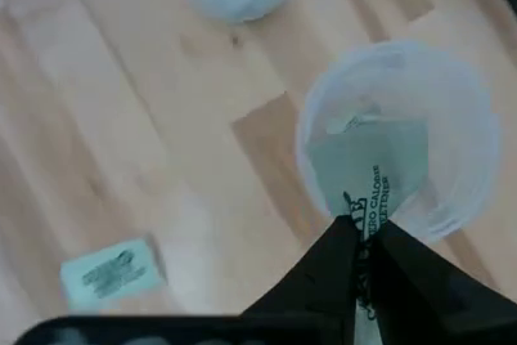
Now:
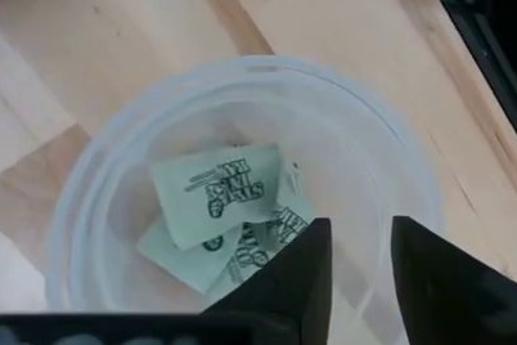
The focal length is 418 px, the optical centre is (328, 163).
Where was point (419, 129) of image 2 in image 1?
[503, 119]
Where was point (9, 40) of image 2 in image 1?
[259, 44]
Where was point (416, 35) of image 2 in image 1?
[504, 53]
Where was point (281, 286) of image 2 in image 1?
on the gripper
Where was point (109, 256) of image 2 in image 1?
[294, 171]
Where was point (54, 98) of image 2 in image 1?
[277, 77]
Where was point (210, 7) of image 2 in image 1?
[366, 30]
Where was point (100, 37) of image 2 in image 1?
[304, 45]
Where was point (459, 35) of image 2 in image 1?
out of view
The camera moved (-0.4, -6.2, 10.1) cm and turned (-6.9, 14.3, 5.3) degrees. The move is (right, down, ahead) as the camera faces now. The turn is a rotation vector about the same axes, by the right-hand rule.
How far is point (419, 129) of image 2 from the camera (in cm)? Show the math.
Same point in image 1: (503, 119)
Lens distortion: small
Without the rotation = (503, 119) rotated by (6.9, -14.3, -5.3) degrees = (386, 61)
Shift in y = 61 - 129 = -68 px
Pixels from centre = 61 - 163 = -102 px
Depth = (focal length * move down - pixels from centre * move ahead) / shift = (418 * (-6.2) - (-102) * 10.1) / (-68) = (-2591.6 - (-1030.2)) / (-68) = -1561.4 / (-68) = 23.0 cm
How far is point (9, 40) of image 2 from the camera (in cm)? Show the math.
Same point in image 1: (259, 44)
Lens distortion: small
Without the rotation = (259, 44) rotated by (6.9, -14.3, -5.3) degrees = (124, -12)
Shift in x = 124 - 9 = 115 px
Pixels from centre = 124 - 328 = -204 px
Depth = (focal length * move right - pixels from centre * move ahead) / shift = (418 * (-0.4) - (-204) * 10.1) / 115 = (-167.2 - (-2060.4)) / 115 = 1893.2 / 115 = 16.5 cm
